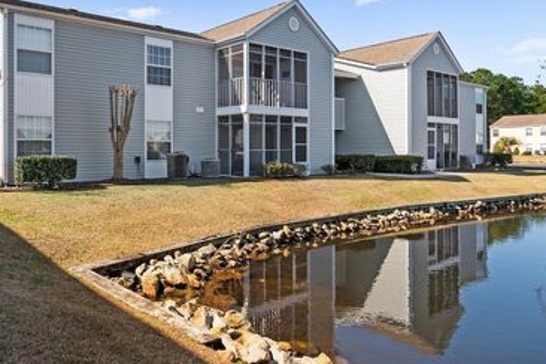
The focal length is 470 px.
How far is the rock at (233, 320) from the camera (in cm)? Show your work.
Edges: (224, 319), (246, 319)
True span: about 31.3 cm
Span in pixels = 246 - 224 = 22 px
Depth = focal length * true span / span in pixels = 470 * 31.3 / 22 = 668.7 cm
